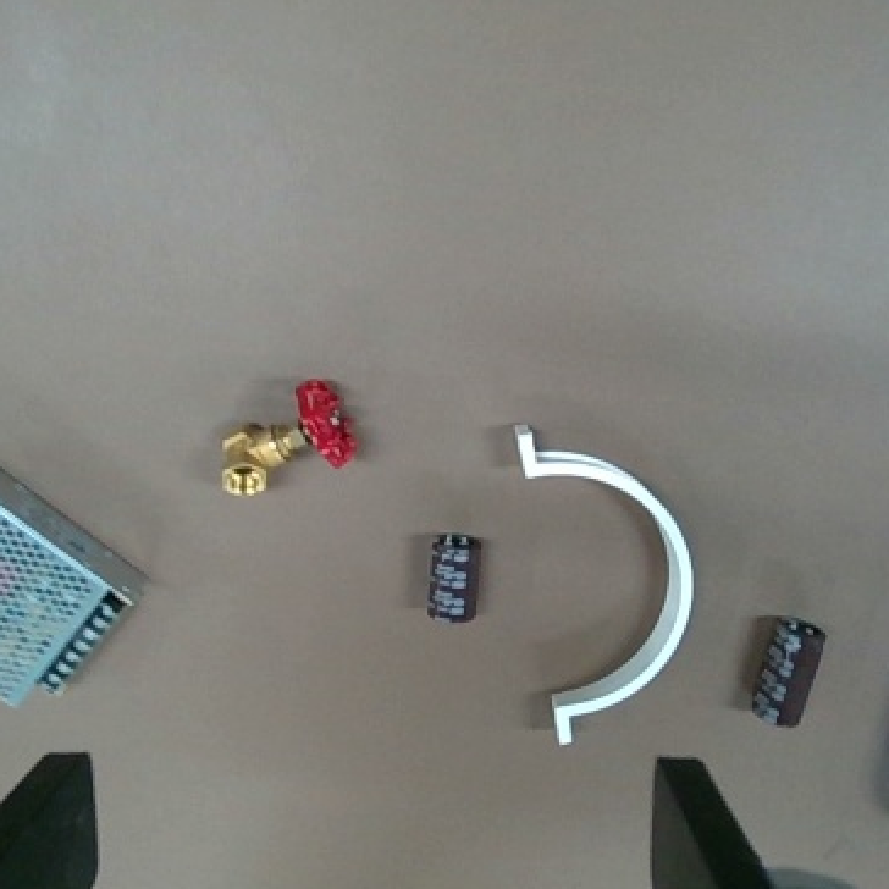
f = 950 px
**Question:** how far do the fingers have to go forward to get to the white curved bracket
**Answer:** 402 mm

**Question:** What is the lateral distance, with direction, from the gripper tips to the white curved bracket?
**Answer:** right: 142 mm

